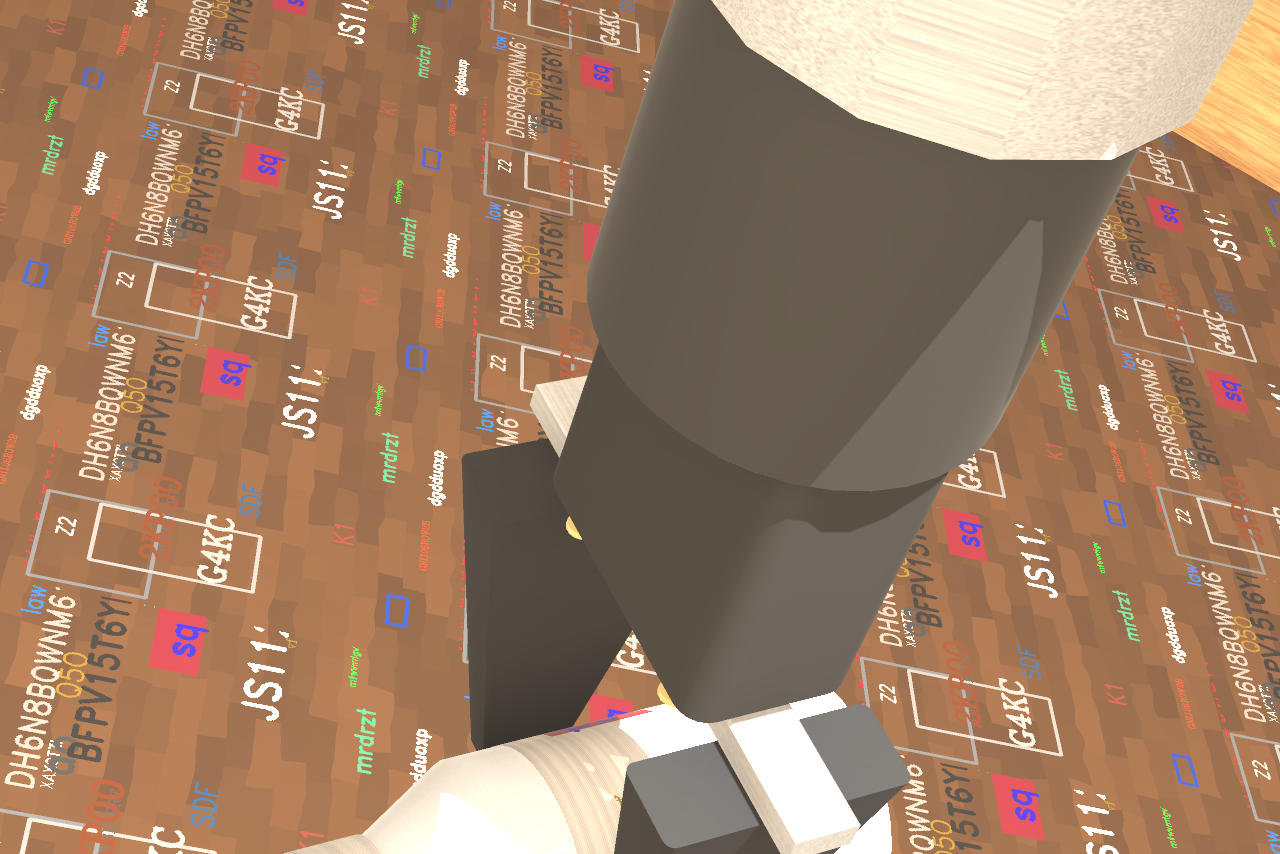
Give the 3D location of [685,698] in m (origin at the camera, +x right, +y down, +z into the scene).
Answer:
(0.007, 0.040, 0.375)

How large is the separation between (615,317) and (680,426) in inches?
0.68

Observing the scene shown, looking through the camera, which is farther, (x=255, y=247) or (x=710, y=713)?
(x=255, y=247)

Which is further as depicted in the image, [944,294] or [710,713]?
[710,713]

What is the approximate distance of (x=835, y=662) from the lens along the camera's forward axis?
1.248ft

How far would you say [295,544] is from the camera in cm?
217.6

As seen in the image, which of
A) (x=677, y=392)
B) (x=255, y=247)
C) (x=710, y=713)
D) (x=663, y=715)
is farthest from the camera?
(x=255, y=247)

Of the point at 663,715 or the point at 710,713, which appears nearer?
the point at 710,713

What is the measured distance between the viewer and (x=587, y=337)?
2548 mm

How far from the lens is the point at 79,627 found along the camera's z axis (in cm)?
202.3

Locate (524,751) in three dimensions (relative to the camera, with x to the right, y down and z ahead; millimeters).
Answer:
(-20, 57, 444)

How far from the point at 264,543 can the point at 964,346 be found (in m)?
1.88

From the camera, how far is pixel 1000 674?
231.9 centimetres

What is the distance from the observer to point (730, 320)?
1.053ft

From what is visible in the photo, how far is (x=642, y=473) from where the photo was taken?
1.229ft

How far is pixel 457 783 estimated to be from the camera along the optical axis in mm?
436

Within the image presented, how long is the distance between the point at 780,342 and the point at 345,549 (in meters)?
1.89

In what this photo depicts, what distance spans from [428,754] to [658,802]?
1.67m

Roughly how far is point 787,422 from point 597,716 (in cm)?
180.7

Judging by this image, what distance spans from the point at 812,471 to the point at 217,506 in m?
1.89

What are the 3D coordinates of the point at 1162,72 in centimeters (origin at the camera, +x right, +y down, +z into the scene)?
(5.9, -4.0, 28.7)

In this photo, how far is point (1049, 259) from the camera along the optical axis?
315mm

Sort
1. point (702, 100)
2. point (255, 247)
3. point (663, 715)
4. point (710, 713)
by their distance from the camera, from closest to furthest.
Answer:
point (702, 100), point (710, 713), point (663, 715), point (255, 247)
